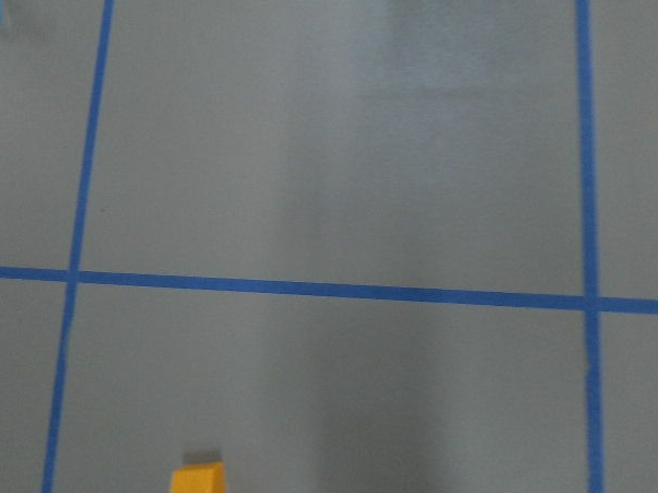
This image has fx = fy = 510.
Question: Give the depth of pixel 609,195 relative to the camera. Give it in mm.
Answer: 357mm, roughly.

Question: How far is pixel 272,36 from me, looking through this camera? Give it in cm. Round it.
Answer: I'd estimate 42cm.

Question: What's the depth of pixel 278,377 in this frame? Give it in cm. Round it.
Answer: Its depth is about 38cm.

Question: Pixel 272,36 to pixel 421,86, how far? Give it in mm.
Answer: roughly 132mm

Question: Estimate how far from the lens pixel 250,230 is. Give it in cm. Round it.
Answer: 40cm.

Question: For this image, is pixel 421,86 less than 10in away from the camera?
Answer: no

